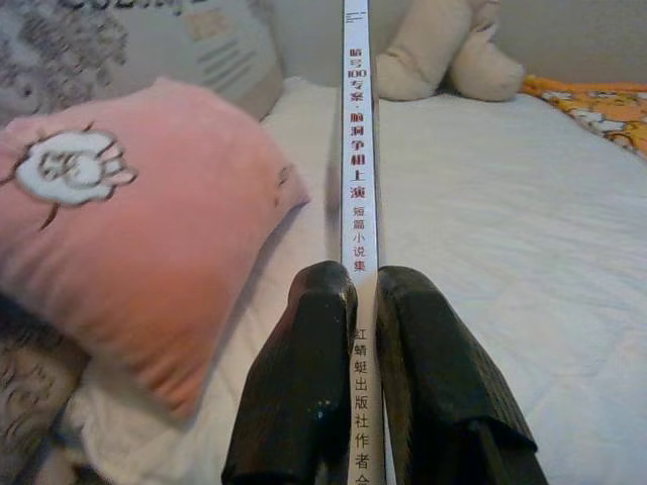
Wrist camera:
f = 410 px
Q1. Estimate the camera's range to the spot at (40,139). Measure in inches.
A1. 12.4

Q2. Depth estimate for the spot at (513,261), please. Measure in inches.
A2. 20.4

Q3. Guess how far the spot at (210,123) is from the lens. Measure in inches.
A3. 16.9

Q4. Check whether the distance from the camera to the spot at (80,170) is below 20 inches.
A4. yes

